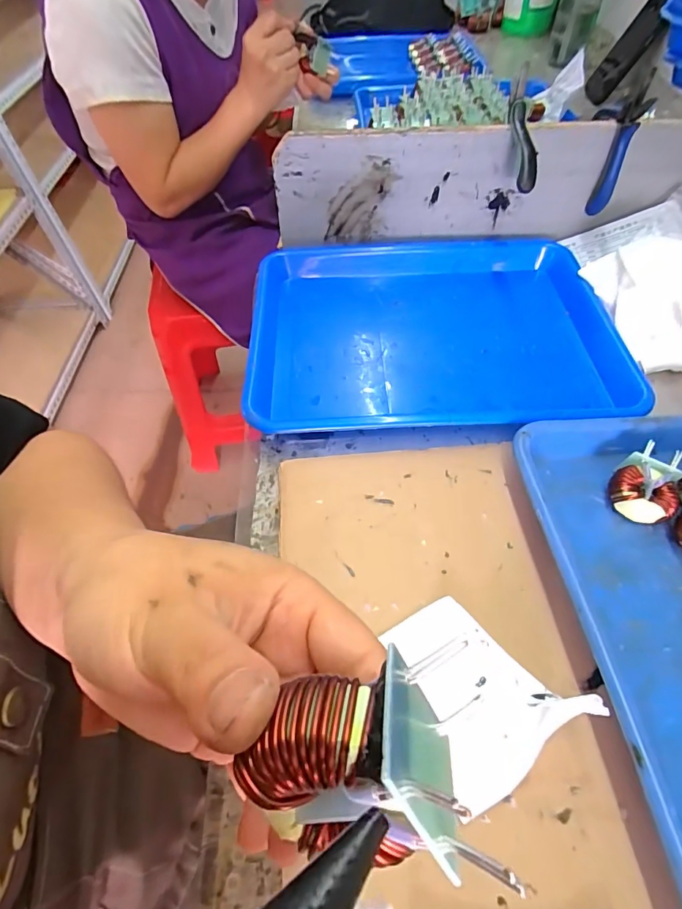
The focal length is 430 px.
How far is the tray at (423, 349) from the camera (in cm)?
41.8
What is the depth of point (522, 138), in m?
0.40
